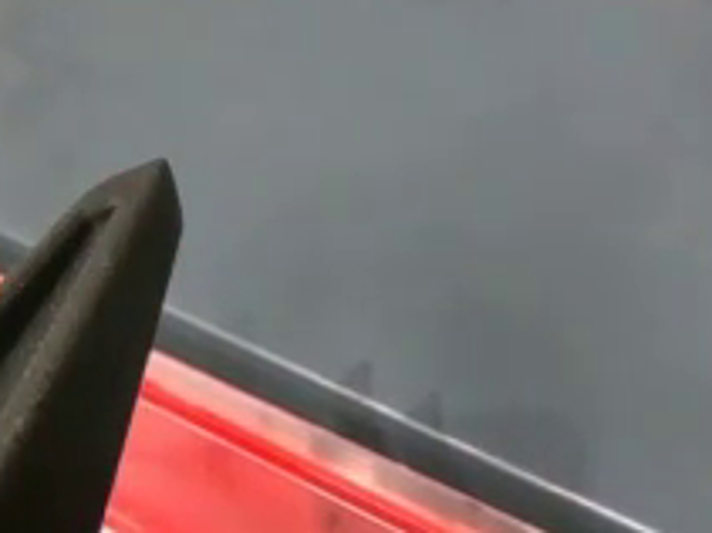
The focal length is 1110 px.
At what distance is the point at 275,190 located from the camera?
0.237 metres

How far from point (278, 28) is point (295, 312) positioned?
8.3cm

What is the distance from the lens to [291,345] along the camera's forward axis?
212mm

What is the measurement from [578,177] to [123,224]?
5.49 inches

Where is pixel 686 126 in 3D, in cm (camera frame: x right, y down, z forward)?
(7.3, -3.1, 23.7)

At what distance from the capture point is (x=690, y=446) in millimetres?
192

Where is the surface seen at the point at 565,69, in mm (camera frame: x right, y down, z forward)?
(48, -46, 250)

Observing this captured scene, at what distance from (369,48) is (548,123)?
1.87 inches

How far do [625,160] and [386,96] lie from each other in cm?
5.6

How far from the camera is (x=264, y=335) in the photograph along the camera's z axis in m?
0.214

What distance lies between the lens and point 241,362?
0.690ft

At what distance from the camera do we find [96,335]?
104 millimetres

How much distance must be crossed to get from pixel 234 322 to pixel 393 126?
0.060 m

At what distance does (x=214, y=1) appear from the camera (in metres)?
0.274

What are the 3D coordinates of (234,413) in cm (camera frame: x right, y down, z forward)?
(-2.1, 2.6, 20.3)

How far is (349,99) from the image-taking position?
251mm

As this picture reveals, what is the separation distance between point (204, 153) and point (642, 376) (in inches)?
4.14

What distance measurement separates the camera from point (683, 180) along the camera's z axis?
22.8cm
